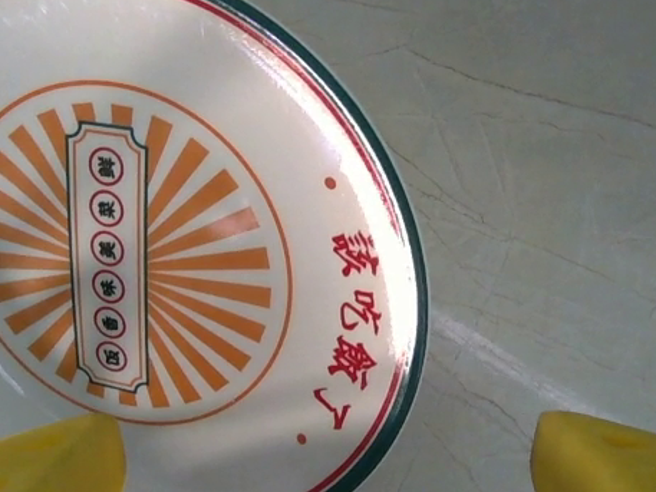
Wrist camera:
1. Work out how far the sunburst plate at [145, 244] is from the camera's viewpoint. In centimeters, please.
About 17 cm
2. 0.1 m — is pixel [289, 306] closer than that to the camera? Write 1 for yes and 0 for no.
0
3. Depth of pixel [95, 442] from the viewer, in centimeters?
About 8 cm
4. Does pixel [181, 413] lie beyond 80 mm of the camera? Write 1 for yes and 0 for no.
1
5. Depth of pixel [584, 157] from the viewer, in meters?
About 0.14 m
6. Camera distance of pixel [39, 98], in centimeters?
About 15 cm
